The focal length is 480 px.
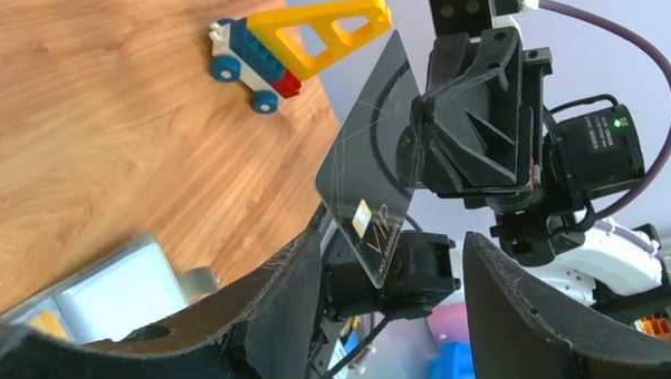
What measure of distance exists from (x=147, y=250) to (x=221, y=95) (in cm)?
21.4

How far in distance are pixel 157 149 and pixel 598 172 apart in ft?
1.07

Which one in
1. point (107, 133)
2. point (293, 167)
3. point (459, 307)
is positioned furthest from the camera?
point (459, 307)

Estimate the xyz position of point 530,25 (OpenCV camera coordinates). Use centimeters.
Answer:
(27.7, -23.4, 65.3)

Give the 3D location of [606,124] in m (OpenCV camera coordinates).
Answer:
(0.186, -0.045, 0.309)

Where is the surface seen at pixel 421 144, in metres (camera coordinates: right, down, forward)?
(0.036, -0.019, 0.201)

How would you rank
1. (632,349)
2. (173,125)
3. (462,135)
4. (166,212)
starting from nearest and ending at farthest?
(632,349) < (462,135) < (166,212) < (173,125)

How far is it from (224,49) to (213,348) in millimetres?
443

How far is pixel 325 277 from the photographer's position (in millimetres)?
554

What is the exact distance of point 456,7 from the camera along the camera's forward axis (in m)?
0.32

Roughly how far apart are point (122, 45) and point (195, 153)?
10.0 centimetres

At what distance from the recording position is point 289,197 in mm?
555

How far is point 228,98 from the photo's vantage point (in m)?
0.50

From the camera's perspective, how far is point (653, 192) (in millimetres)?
723

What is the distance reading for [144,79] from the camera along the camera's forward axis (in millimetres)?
399

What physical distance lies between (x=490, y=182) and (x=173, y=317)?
0.20 meters

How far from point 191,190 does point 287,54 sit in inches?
6.85

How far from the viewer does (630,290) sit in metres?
0.50

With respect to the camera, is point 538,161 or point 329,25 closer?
point 538,161

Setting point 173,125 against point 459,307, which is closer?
point 173,125

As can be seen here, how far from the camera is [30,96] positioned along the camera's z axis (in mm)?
310

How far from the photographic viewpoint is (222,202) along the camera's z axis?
1.472 ft

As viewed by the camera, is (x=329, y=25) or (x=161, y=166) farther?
(x=329, y=25)
